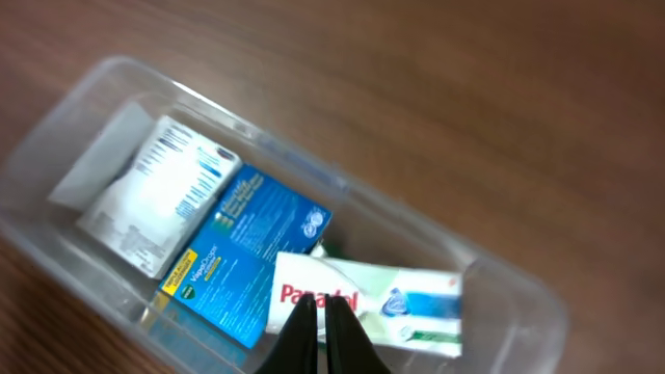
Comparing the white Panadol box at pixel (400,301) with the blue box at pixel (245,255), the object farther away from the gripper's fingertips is the blue box.
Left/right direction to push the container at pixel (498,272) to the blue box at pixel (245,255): left.
